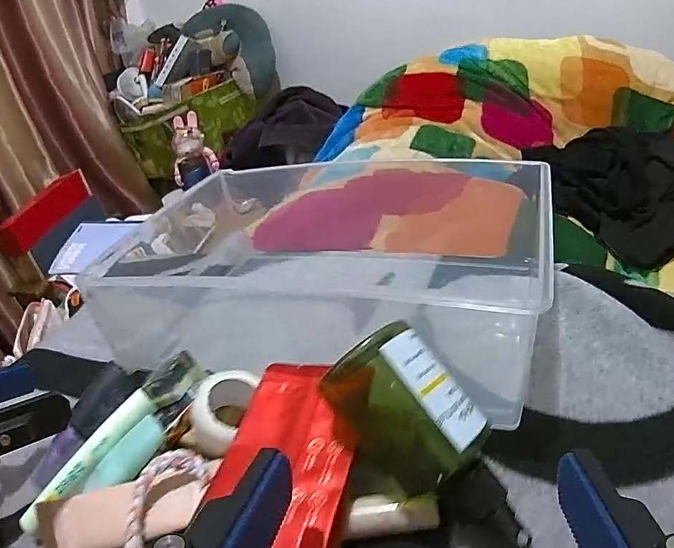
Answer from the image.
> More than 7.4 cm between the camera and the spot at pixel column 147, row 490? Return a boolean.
True
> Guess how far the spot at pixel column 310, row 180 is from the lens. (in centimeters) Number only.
33.1
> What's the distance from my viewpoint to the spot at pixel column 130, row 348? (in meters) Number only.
0.264
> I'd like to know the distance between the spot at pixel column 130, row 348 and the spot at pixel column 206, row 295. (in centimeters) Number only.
10.2
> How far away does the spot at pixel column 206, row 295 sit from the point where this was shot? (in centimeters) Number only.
20.3
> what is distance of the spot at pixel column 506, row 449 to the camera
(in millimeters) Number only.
170
